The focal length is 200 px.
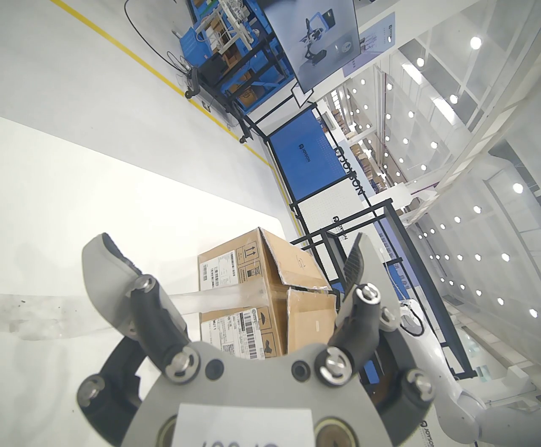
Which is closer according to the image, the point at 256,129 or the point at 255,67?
the point at 255,67

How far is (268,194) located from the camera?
115.21 inches

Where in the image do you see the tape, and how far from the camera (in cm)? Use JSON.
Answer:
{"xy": [84, 309], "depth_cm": 23.6}

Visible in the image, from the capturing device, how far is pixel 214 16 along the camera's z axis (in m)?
2.553

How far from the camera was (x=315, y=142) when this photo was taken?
342.7cm

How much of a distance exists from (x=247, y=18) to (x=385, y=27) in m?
1.900

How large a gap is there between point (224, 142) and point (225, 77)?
0.800 m

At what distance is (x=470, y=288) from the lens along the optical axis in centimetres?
466.0

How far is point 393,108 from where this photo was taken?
459.1cm

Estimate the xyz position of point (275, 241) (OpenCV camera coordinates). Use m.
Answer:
(0.030, 0.025, 0.362)

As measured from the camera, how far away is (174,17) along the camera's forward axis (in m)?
2.825

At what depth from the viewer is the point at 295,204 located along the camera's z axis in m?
3.483

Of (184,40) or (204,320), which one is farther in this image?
(184,40)

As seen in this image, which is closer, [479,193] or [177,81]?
[177,81]

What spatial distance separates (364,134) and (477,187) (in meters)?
2.632

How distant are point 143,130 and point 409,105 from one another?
17.491 ft

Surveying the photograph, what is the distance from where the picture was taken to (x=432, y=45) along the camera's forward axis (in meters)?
3.136

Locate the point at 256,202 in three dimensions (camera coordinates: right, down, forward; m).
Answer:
(-0.022, -0.308, 2.492)

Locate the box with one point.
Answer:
(254, 288)
